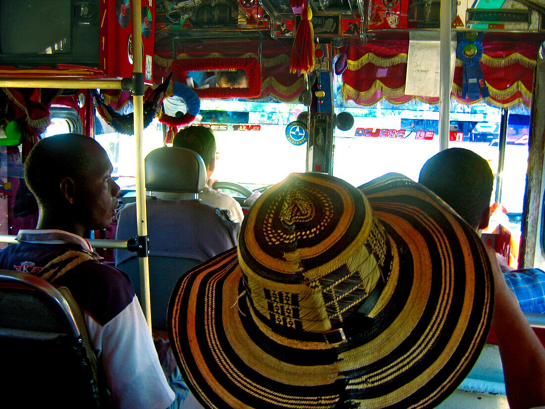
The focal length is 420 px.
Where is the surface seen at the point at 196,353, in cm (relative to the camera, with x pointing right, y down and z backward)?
(-16, 31, -88)

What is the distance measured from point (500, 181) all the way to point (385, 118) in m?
1.43

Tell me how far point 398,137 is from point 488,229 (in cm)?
140

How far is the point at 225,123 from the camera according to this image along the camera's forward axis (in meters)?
5.16

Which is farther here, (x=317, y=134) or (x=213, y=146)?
(x=317, y=134)

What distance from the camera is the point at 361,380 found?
29.3 inches

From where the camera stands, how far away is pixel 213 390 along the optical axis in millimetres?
827

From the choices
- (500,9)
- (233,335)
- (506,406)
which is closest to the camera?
(233,335)

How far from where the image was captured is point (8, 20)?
5.89ft

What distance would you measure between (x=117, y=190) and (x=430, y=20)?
3561 mm

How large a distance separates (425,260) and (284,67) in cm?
397

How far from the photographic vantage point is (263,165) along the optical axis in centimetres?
528

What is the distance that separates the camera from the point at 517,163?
4637 millimetres

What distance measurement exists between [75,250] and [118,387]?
453 mm

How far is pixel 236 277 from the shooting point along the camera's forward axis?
99cm

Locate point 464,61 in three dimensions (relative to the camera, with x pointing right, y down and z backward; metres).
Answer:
(1.86, -1.38, -4.05)

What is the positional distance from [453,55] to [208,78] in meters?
2.55

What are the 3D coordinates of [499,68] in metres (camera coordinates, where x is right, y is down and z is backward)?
(2.21, -1.33, -4.08)

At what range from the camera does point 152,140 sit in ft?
17.6

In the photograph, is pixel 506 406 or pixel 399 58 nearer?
pixel 506 406

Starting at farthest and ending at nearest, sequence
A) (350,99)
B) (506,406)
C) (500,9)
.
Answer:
(350,99), (500,9), (506,406)

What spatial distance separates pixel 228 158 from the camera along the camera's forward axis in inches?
211

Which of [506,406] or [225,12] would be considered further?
[225,12]
